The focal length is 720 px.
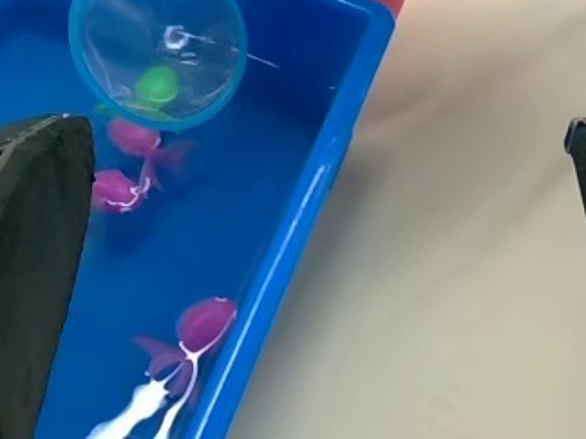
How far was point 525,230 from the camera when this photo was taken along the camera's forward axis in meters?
0.336

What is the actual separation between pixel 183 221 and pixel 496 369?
14.0cm

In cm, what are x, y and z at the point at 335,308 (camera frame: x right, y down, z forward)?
(1.7, 3.6, 29.5)

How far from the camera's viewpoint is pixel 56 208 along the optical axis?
0.082m

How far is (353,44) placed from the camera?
29.2cm

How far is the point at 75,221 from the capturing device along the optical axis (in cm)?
9.1

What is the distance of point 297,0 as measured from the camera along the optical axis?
288 mm

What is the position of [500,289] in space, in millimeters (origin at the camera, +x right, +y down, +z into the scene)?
(90, 30, 314)

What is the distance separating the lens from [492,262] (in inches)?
12.67

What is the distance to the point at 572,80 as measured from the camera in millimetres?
408

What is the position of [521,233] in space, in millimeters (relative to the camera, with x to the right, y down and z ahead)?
(107, 6, 334)

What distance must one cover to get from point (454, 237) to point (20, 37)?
0.729 ft

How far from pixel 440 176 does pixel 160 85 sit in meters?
0.150

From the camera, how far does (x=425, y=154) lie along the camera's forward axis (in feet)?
1.169

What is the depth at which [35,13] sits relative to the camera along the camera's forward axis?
0.330 m

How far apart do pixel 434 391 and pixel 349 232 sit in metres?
0.078

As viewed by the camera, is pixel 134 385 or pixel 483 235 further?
pixel 483 235

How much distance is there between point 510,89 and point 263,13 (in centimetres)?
16.9

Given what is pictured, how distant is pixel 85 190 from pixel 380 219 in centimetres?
24.0

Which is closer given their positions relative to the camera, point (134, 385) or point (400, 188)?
point (134, 385)
